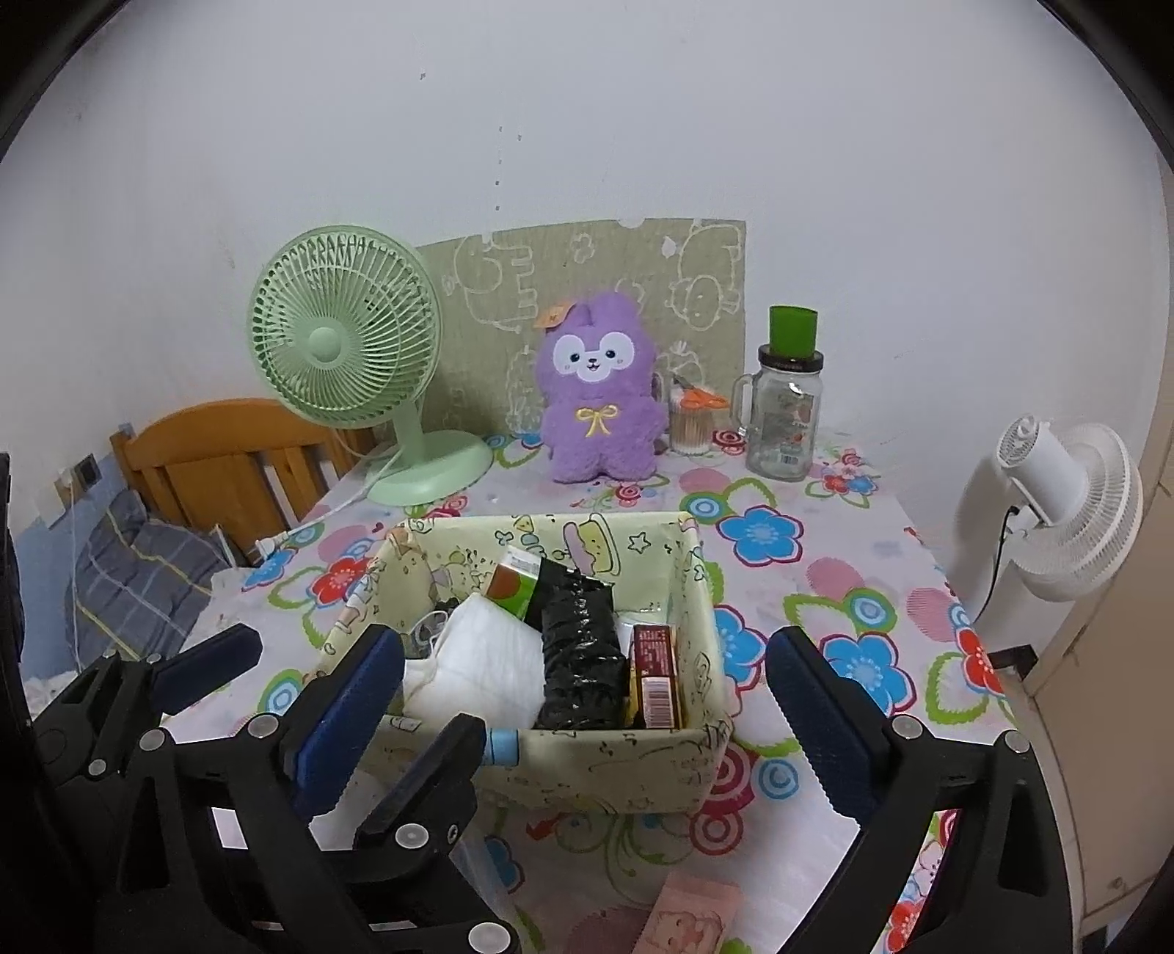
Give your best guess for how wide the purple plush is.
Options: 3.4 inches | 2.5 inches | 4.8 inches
4.8 inches
